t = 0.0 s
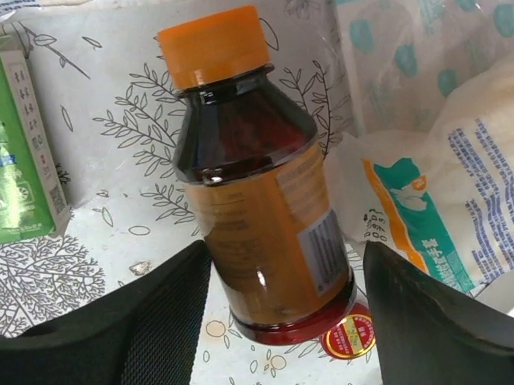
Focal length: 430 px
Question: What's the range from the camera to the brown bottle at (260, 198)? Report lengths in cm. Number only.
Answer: 11.0

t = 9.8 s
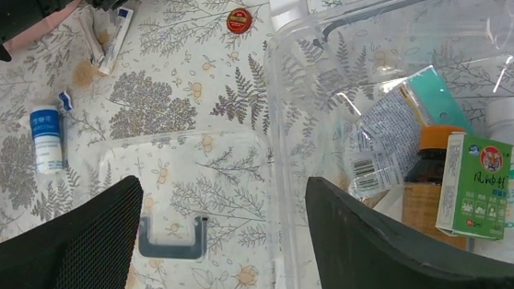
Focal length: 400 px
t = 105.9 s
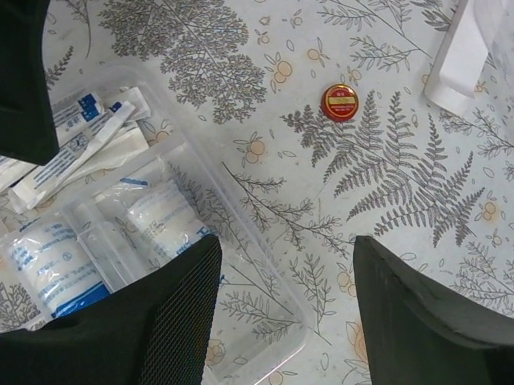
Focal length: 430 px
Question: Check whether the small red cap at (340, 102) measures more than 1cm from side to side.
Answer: Yes.

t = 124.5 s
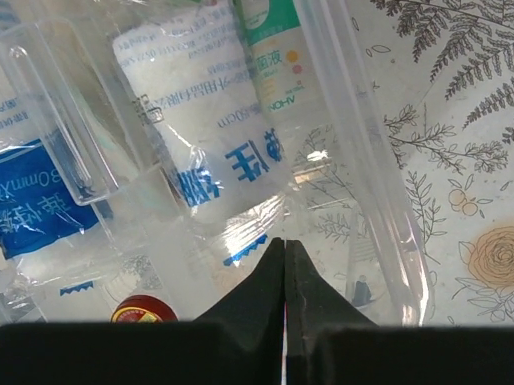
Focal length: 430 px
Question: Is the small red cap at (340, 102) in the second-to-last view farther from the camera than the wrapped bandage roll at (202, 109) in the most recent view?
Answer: Yes.

